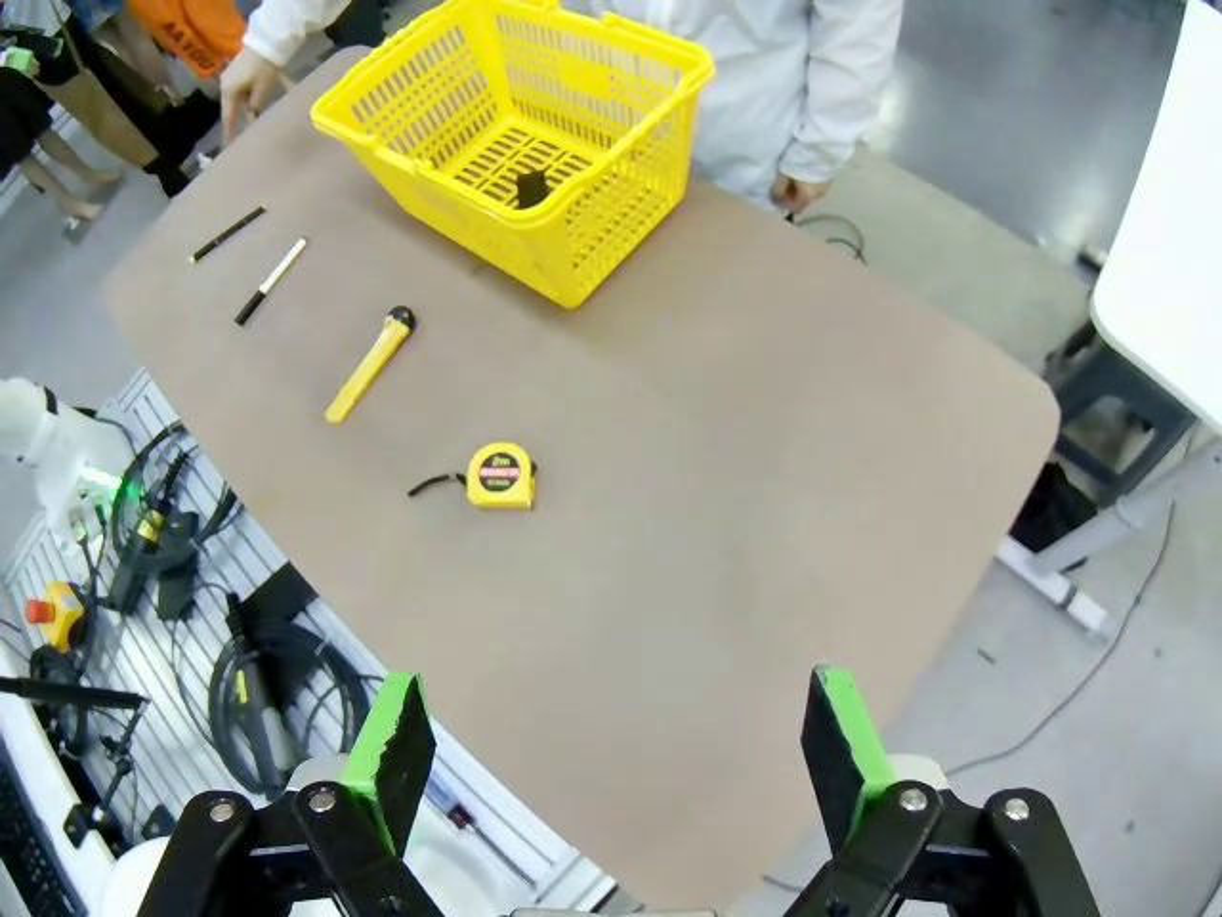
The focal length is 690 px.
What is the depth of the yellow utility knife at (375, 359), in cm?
72.6
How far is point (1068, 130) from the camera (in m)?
1.820
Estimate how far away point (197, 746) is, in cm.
73.5
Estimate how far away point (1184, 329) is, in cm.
59.3
